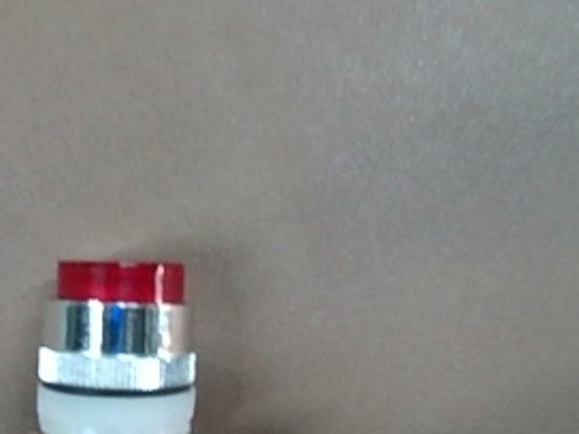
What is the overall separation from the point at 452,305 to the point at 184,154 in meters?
0.06

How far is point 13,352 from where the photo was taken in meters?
0.15

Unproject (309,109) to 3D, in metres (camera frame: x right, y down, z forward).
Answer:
(0.003, -0.021, 0.161)

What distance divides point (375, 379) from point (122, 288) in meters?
0.05

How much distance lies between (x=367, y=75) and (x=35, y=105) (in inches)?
2.54

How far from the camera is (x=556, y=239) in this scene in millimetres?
165

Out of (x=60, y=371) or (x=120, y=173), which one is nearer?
(x=60, y=371)

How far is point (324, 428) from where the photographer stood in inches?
6.24

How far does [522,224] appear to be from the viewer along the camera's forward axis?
0.17 m

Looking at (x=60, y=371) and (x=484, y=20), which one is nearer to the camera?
(x=60, y=371)

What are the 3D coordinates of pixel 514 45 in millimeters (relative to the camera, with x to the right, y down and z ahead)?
(42, -33, 167)

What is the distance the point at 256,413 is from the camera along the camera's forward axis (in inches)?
6.19

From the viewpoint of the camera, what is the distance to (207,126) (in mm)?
159

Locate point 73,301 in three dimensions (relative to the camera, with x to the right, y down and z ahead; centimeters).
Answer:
(-3.6, 1.4, 13.4)

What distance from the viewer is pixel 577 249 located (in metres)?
0.17

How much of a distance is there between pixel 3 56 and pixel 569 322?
0.12 metres

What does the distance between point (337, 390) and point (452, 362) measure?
0.074 feet

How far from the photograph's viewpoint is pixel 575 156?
0.17m

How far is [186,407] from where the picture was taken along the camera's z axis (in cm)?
14.1
